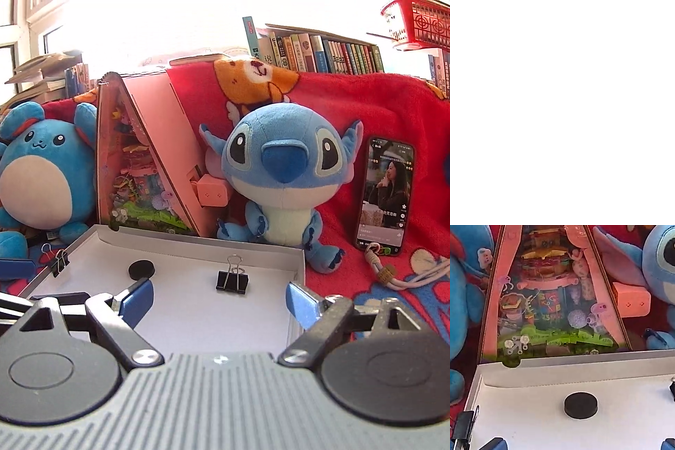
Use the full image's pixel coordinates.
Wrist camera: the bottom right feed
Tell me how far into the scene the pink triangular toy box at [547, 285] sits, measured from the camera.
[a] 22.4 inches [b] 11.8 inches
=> b
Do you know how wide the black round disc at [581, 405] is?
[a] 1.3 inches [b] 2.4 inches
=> a
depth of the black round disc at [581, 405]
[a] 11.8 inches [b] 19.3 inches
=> a
